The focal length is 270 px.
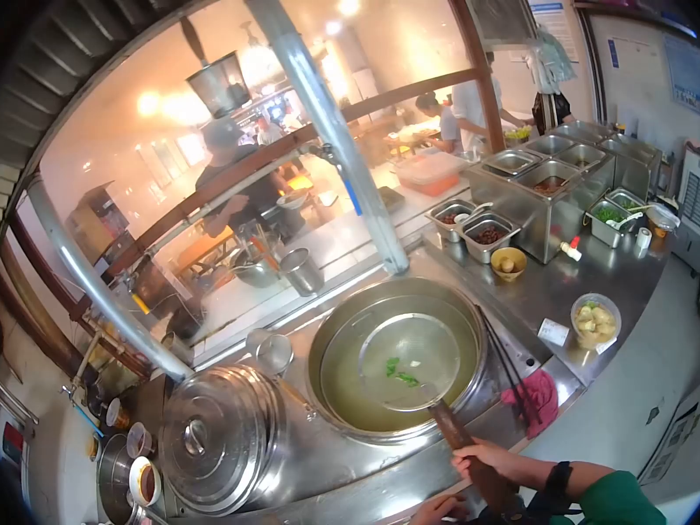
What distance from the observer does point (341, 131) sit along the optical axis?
701mm

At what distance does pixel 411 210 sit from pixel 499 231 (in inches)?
18.20

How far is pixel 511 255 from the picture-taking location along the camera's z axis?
0.71 meters

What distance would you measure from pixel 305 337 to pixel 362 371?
0.33m

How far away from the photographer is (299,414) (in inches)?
26.35

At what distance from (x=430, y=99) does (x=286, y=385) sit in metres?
2.66

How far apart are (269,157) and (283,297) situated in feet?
1.96

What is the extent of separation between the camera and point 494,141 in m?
1.09

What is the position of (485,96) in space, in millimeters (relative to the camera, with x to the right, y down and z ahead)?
(630, -798, 981)

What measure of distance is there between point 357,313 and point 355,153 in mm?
504

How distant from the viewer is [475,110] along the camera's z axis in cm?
151.1

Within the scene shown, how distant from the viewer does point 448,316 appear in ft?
2.40

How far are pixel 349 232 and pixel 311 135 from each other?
779mm

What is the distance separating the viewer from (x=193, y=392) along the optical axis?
0.75 meters

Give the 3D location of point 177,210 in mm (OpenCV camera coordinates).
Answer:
(-578, -178, 758)

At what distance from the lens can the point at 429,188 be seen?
1.19 metres

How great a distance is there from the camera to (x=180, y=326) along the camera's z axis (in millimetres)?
1052

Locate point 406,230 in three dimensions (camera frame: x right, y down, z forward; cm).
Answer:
(24.1, -13.7, 112.8)
